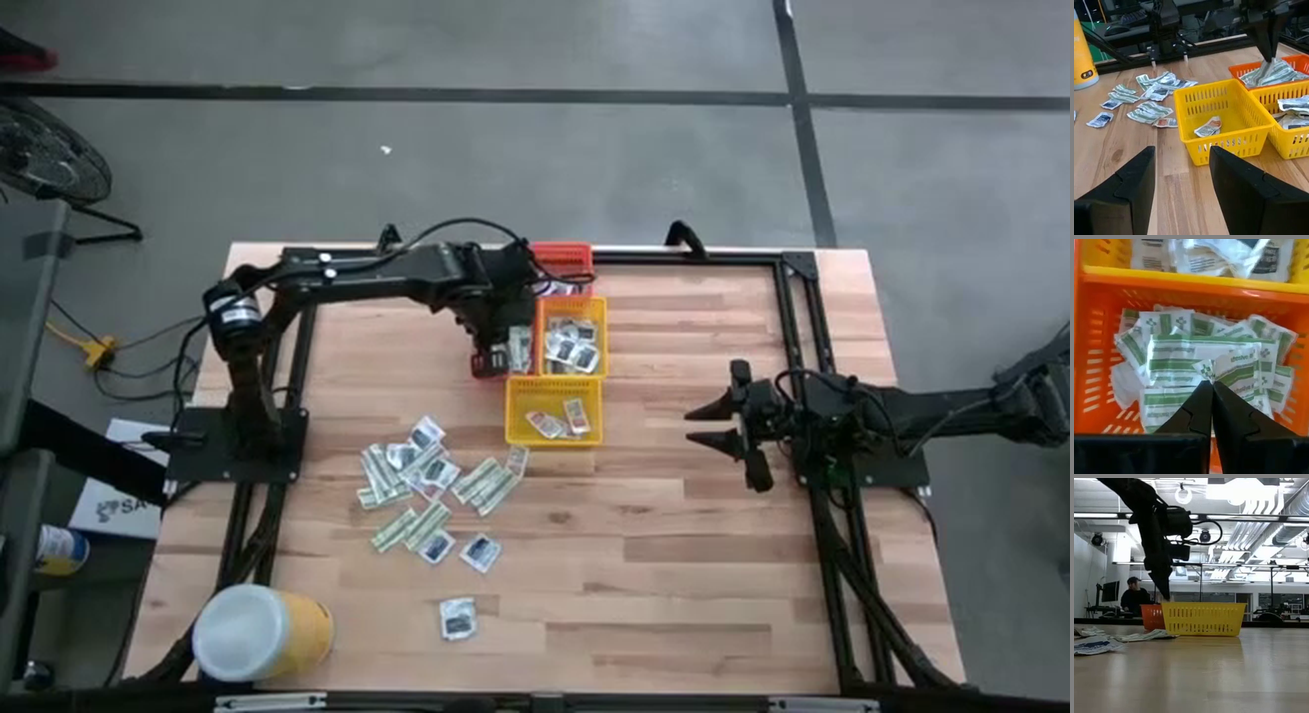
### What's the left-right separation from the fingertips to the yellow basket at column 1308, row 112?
Right 7.0 inches

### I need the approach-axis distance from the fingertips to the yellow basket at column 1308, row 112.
6.5 inches

